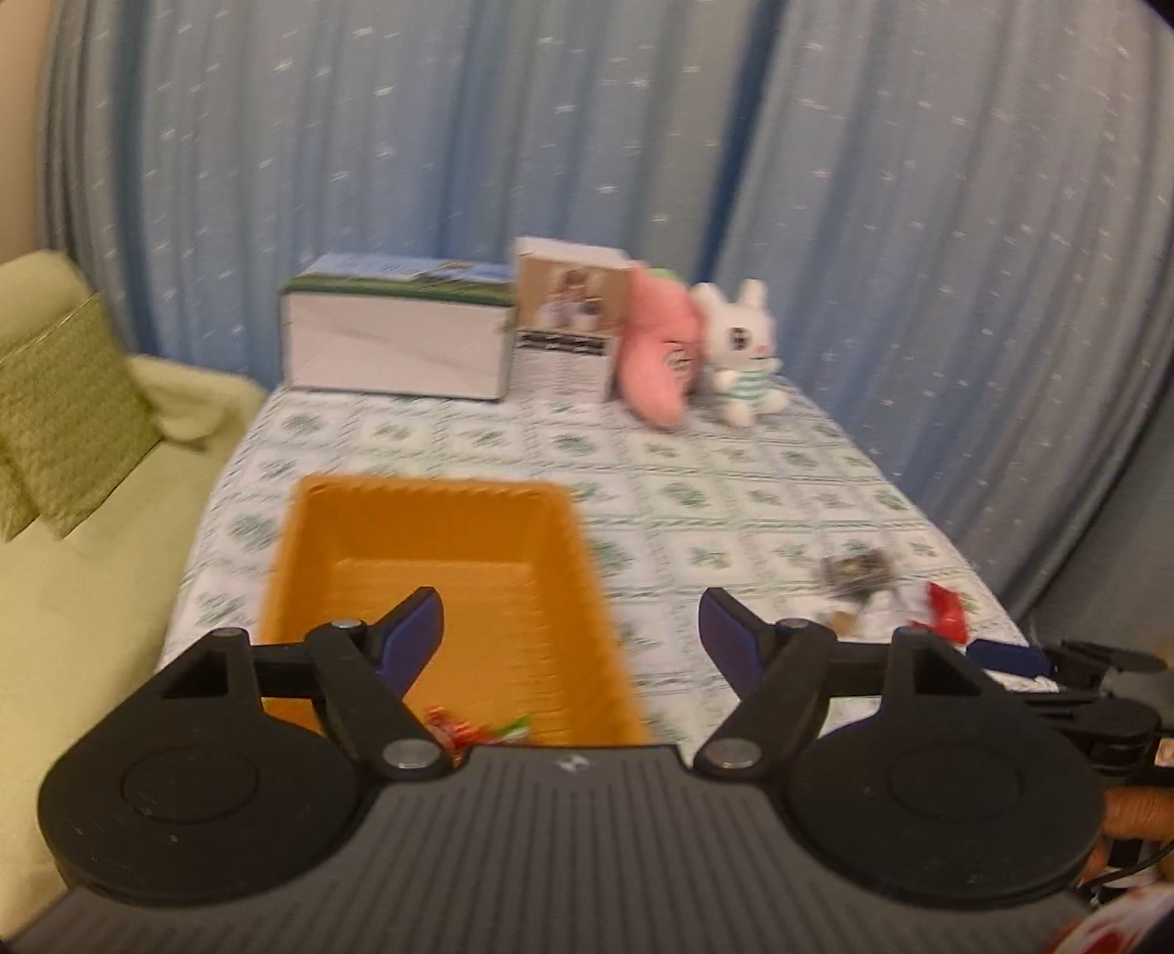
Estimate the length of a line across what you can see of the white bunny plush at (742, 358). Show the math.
Actual size ≈ 16.0 cm
Opposite edges: (731, 302), (754, 419)
Size in the image = √((754 - 731)² + (419 - 302)²) = 119 px
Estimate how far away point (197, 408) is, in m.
0.939
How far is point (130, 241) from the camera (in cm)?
87.3
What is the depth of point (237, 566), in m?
0.372
